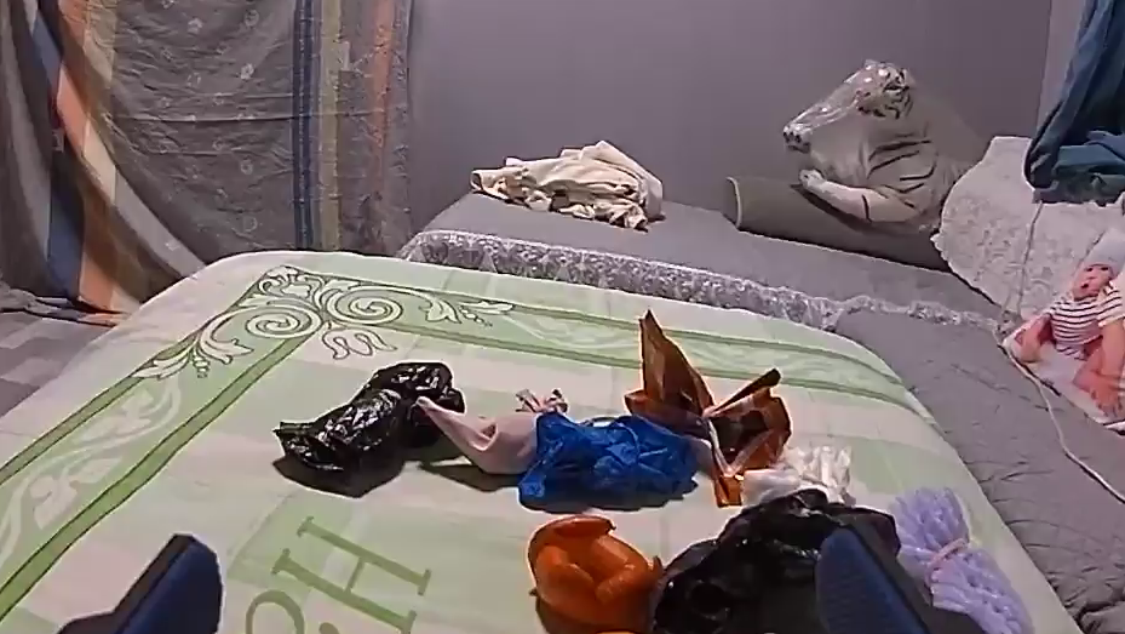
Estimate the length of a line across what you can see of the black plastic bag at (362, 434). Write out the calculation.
Physical span: about 11.9 cm
Edge pixels: (291, 474), (453, 384)
Span in pixels = sqrt((453 - 291)^2 + (474 - 384)^2) = 185 px
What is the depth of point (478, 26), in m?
2.348
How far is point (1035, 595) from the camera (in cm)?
35.6
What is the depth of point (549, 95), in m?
2.393
